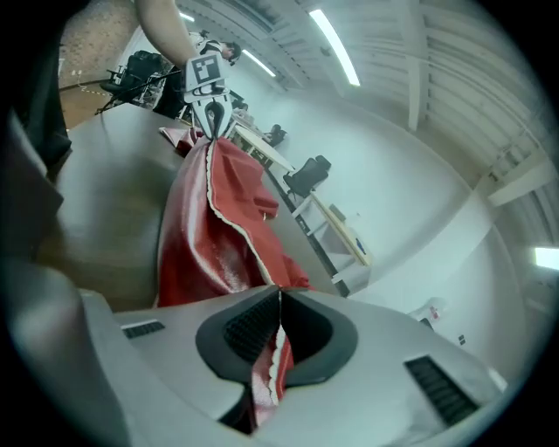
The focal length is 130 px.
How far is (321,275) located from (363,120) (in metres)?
3.025

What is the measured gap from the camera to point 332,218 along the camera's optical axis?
1.345 metres

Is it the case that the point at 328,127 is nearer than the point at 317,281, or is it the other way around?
the point at 317,281

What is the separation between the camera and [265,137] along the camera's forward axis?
2.899 meters

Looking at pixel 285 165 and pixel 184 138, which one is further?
pixel 285 165

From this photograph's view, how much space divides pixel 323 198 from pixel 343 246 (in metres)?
0.953

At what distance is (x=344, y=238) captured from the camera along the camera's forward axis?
4.011 ft

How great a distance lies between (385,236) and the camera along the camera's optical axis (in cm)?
165.3

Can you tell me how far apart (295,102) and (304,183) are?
290.9 centimetres

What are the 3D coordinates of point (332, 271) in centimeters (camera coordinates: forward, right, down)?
(208.9, 89.7, 87.6)

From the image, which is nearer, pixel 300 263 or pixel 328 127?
pixel 300 263

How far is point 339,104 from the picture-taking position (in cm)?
226.3

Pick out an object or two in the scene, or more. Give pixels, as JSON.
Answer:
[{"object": "cloth", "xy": [214, 227]}]

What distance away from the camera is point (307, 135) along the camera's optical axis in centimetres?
277.8

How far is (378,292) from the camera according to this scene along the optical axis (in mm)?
1431

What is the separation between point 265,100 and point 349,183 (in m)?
5.073

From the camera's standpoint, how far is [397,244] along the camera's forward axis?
152.1 cm

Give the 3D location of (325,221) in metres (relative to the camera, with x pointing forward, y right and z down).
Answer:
(2.324, 0.825, 0.007)
